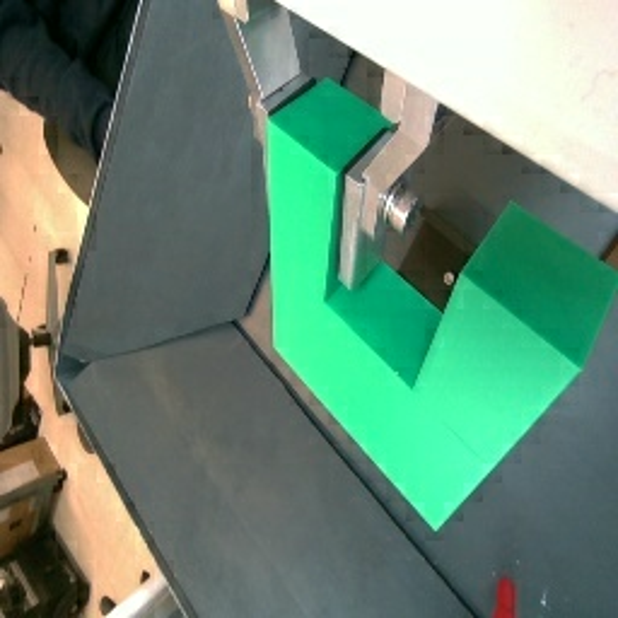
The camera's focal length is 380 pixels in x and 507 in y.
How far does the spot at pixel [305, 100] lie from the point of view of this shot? Roughly 12.6 cm.
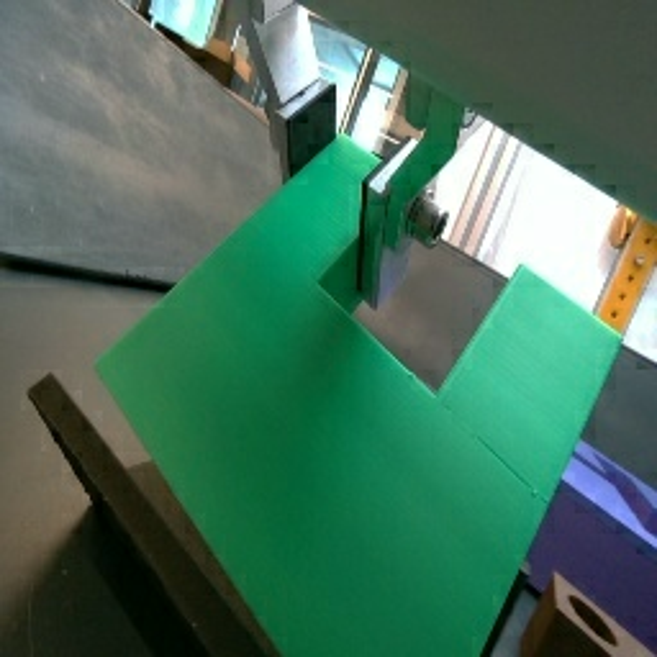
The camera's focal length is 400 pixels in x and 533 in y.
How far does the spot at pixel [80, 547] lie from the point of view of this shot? Roughly 11.6 cm.
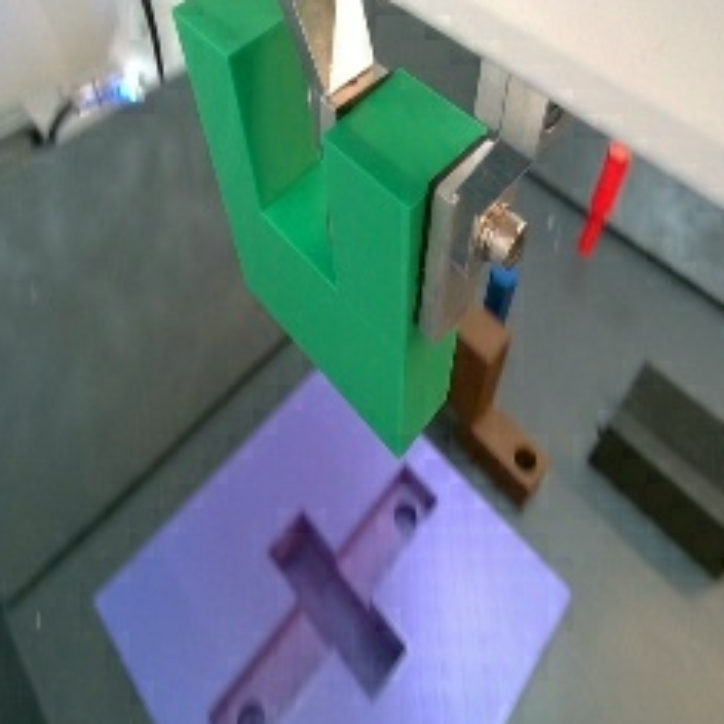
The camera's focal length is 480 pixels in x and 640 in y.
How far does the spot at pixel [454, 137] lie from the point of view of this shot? Roughly 12.3 cm.
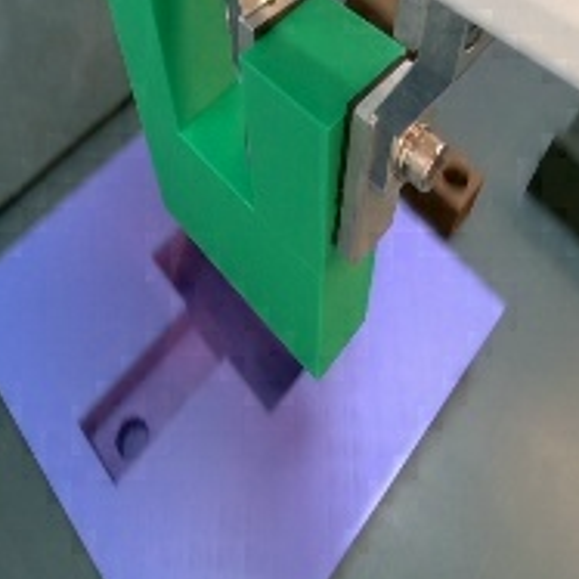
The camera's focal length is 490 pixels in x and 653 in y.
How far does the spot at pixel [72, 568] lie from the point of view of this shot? Roughly 27.7 cm.
